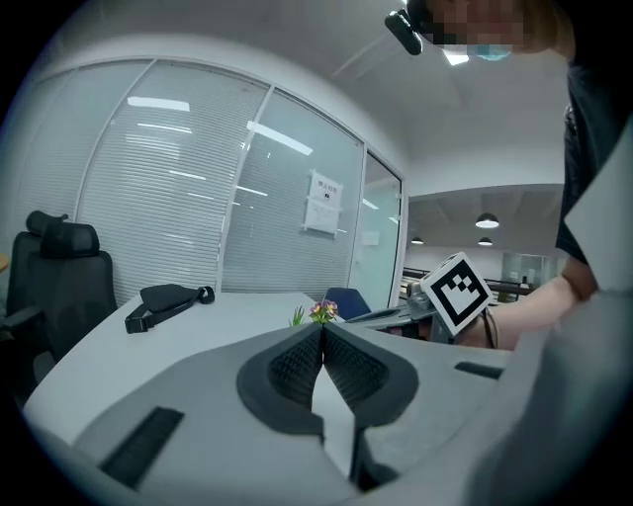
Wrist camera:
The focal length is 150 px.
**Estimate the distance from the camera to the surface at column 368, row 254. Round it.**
~157 cm

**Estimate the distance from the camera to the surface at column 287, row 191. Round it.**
~100 cm

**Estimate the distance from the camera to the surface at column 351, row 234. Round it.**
~137 cm

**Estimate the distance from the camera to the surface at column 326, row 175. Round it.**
~117 cm

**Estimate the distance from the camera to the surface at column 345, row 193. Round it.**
~130 cm

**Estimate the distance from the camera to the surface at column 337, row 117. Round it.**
~119 cm

